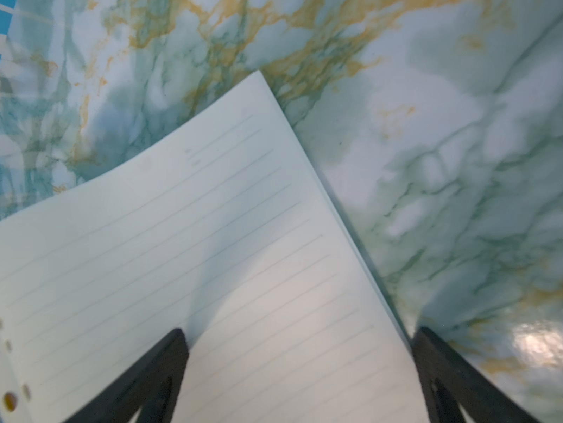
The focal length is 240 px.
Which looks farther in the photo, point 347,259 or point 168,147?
point 168,147

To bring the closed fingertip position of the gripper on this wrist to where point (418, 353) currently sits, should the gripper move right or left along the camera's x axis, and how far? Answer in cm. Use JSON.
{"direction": "right", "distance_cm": 4.6}

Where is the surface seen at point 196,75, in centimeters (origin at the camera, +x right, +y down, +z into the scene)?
(-4.4, -6.6, 12.3)

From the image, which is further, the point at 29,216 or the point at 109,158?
the point at 109,158

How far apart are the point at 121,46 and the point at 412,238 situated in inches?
7.48

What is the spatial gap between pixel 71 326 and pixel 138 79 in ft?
0.42

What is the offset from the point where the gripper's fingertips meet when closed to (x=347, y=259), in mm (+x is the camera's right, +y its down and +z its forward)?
(25, -30, 7)

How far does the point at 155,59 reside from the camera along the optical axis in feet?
0.44

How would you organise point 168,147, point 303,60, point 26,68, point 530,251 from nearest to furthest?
point 530,251
point 303,60
point 168,147
point 26,68

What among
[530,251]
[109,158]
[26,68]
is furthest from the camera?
[26,68]

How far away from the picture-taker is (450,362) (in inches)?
2.72

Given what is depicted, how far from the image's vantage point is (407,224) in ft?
0.30

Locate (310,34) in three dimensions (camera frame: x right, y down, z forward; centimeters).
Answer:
(1.2, -6.7, 9.5)

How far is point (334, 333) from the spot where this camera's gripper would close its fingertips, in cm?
2.5

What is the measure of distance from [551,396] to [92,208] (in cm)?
20.4

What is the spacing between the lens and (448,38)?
76 mm

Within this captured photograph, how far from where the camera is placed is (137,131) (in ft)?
0.49

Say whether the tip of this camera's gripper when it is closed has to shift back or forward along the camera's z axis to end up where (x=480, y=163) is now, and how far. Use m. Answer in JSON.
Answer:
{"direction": "back", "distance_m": 0.018}

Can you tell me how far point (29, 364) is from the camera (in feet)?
0.36

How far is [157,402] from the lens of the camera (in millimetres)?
89

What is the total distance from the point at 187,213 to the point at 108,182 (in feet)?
0.16

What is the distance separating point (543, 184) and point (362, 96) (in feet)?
0.21

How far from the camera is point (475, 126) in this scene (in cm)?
7.6

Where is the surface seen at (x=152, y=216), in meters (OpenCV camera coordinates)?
(-0.064, 0.002, 0.121)

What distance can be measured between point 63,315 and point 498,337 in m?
0.18

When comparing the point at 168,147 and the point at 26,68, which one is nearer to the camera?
the point at 168,147

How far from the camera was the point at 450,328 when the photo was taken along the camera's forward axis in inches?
3.55
